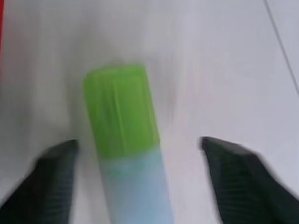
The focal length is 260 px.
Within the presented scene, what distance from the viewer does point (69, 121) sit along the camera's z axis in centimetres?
9.9

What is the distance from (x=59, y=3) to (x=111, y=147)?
6.3 centimetres

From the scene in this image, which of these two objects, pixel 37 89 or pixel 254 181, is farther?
pixel 37 89

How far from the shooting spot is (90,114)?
0.336 ft

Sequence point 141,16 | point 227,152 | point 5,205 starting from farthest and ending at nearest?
point 141,16 → point 227,152 → point 5,205

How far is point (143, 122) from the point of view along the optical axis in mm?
104

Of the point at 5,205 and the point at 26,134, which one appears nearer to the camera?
the point at 5,205

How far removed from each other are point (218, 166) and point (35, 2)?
0.092 m

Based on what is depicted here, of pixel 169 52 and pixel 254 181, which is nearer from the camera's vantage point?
pixel 254 181

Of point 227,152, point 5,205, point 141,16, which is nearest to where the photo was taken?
point 5,205

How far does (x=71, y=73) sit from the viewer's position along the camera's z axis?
0.103m

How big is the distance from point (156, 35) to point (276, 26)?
102 millimetres

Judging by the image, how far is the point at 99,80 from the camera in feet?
0.335

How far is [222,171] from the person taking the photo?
0.282 feet

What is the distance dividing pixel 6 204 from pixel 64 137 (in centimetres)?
4.0

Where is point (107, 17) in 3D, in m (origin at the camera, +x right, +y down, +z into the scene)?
(-0.019, -0.042, 0.116)

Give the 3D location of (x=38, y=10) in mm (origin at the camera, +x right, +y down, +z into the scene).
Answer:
(-44, -40, 100)

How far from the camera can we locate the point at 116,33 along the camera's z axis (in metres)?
0.117

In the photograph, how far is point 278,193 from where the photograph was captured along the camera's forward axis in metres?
0.067

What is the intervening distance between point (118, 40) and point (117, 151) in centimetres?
5.0

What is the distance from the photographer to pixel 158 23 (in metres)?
0.132

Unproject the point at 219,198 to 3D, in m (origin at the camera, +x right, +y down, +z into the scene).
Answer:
(0.023, 0.029, 0.087)
